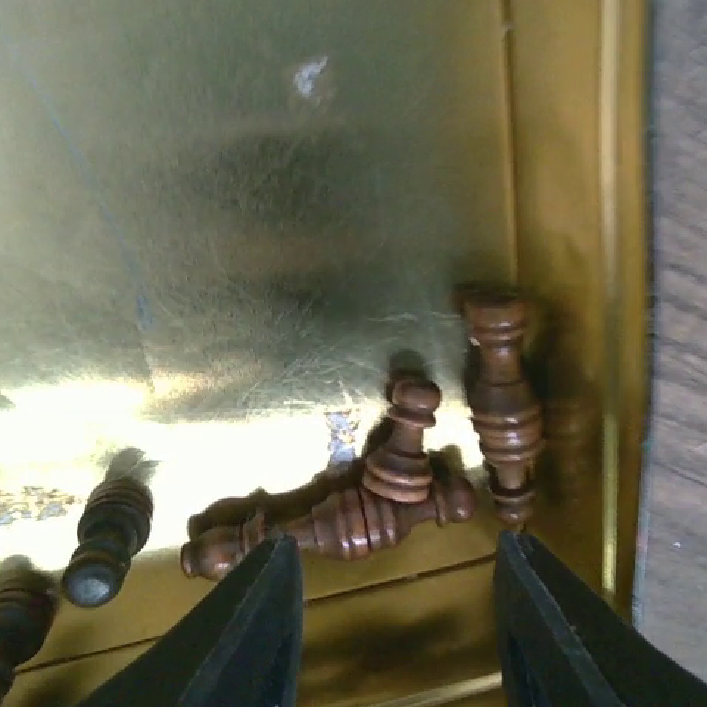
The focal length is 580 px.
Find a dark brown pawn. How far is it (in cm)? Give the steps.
Pixel: (114, 529)
Opposite edges: (77, 533), (135, 552)
Size in the image = sqrt((135 - 77)^2 + (552 - 533)^2) = 61 px
Actual size ≈ 1.3 cm
Distance from the camera = focal length * actual size / size in the image = 580 * 1.3 / 61 = 12.4 cm
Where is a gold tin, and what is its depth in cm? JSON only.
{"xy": [205, 212], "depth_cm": 12.0}
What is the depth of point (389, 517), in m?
0.132
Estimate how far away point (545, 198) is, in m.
0.120
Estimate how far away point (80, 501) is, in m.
0.131
